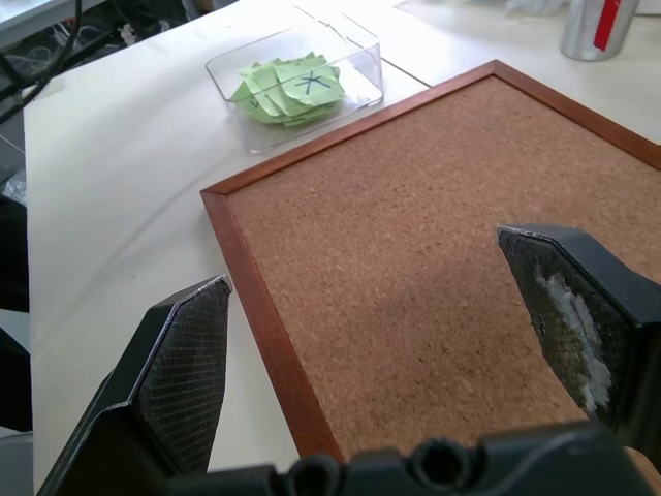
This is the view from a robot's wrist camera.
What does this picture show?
A robot gripper's two dark fingers are open above a wood-framed cork board on a white table, with a clear container of green paper notes nearby.
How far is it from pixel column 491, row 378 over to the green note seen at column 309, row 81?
Roughly 11.7 inches
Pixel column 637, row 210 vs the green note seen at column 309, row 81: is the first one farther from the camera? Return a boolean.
False
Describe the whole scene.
A cork board with a reddish-brown wooden frame lies on a white table, and a clear plastic container holding green paper notes sits beyond its edge. Two dark gripper fingers reach in from the bottom of the view, the right one with a whitish worn patch. Part of a silvery cylindrical object with a red mark is at the top right, and dark cables are visible at the top left.
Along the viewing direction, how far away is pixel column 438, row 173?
Roughly 11.9 inches
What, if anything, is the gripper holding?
The gripper is open and holding nothing.
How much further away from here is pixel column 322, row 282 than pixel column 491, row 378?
Roughly 2.1 inches
